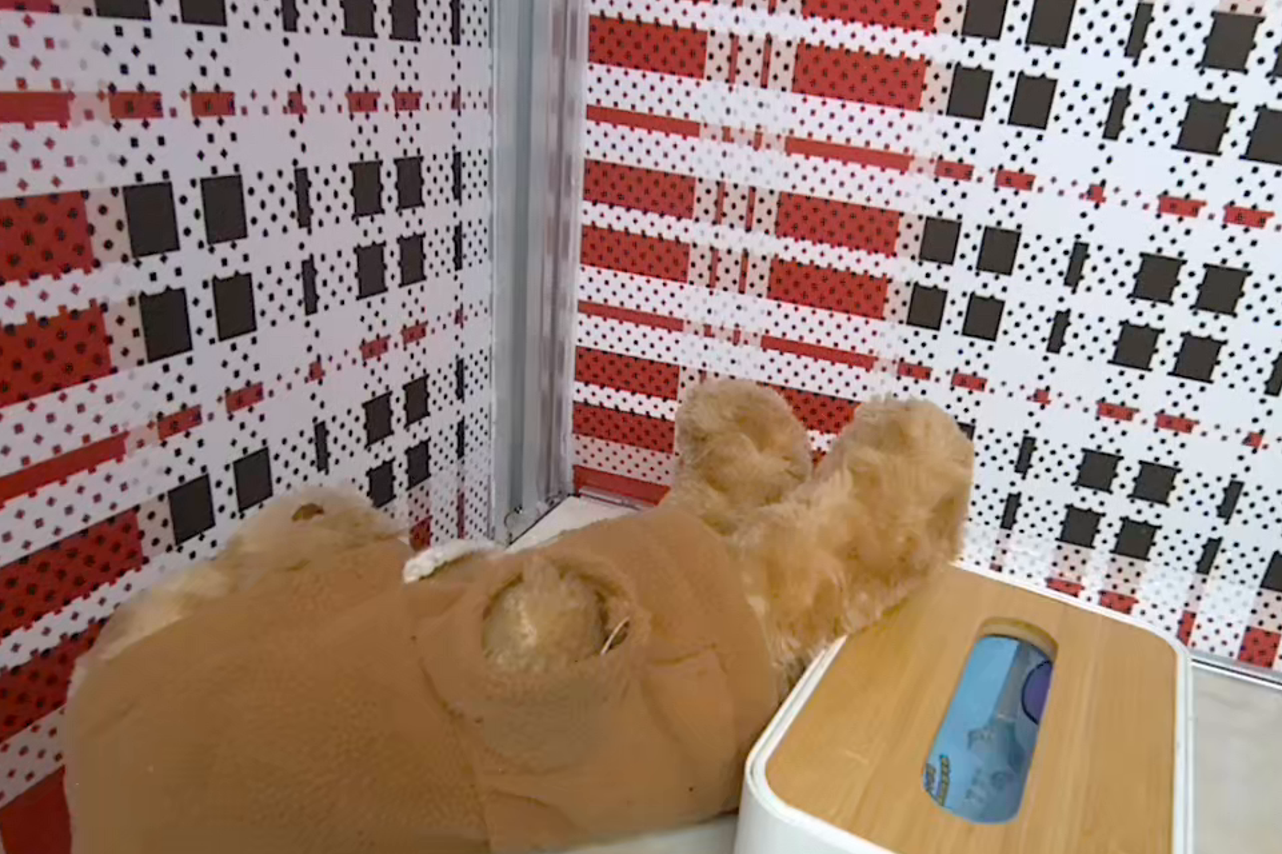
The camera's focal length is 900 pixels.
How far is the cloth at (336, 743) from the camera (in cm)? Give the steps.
True size ≈ 20.3 cm
Endpoints: (72, 825), (753, 615)
Apparent size = √((753 - 72)² + (825 - 615)²) = 713 px
Depth = focal length × true size / apparent size = 900 × 20.3 / 713 = 25.6 cm
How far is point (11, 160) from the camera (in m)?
0.263
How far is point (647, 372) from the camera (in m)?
0.568
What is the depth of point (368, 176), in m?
0.413
